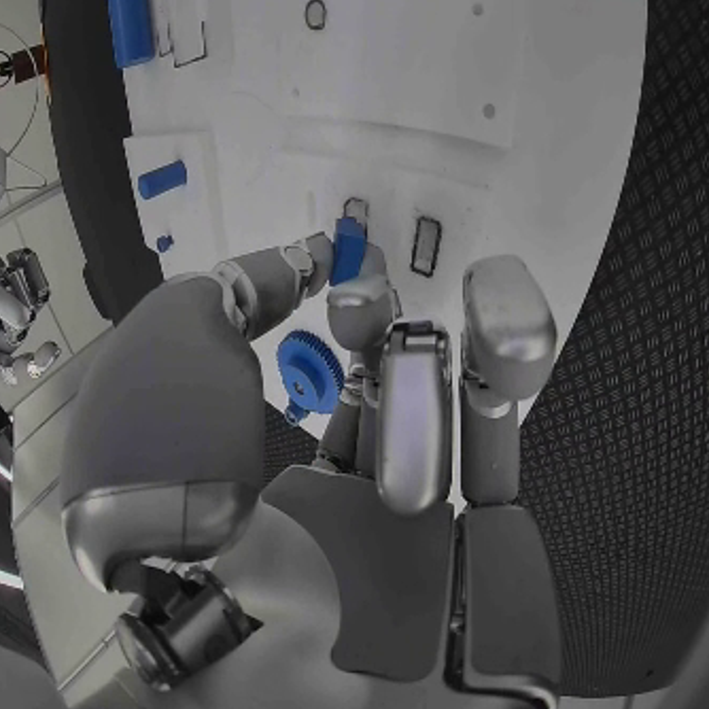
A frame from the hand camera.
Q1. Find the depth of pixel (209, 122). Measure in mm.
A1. About 149 millimeters from the camera.

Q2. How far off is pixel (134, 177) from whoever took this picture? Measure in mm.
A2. Somewhere near 204 millimeters.

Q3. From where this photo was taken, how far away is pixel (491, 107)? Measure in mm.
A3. Pixel (491, 107) sits about 83 millimeters away.

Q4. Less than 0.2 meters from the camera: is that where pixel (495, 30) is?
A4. Yes.

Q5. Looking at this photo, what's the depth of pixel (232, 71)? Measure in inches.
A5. Somewhere near 4.9 inches.

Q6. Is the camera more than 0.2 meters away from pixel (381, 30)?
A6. No.

